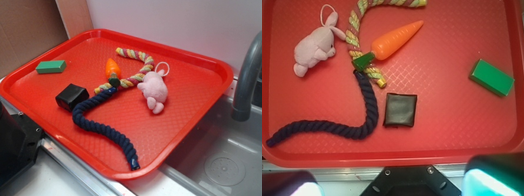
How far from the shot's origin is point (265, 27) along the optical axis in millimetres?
319

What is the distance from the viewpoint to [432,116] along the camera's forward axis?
30.5cm

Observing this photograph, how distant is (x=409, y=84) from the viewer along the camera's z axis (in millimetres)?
312

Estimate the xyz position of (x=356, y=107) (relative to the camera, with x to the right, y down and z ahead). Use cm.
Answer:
(-5.7, 1.5, 30.9)

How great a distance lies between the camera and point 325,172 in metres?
0.296

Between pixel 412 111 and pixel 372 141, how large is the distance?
7.7cm

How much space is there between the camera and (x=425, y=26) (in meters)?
0.325

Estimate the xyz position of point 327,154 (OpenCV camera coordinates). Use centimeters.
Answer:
(-10.2, 8.7, 29.4)

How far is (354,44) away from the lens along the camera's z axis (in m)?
0.310

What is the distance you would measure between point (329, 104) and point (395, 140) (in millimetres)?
119

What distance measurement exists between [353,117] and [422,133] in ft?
0.365

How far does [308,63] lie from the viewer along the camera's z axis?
29.5cm

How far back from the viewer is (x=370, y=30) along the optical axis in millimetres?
324

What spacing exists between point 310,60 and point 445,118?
0.224 m

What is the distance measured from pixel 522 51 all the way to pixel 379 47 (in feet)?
0.748

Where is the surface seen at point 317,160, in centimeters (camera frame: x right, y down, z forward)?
(-11.3, 9.2, 28.1)

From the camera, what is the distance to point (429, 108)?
0.307m

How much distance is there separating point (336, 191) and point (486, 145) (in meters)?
0.250
